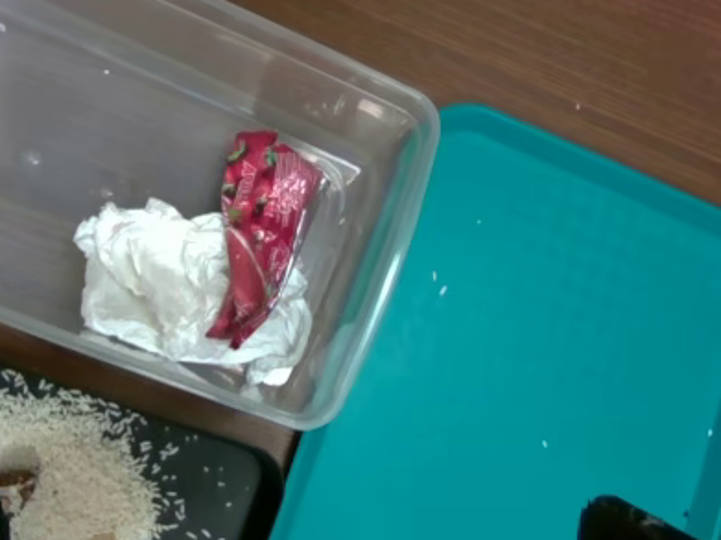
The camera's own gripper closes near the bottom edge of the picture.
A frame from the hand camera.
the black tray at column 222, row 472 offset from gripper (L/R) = left 0.046 m
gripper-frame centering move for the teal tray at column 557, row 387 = right 0.184 m / down 0.162 m
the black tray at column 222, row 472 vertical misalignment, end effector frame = down 0.191 m
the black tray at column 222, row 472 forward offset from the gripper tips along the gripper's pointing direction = 0.226 m
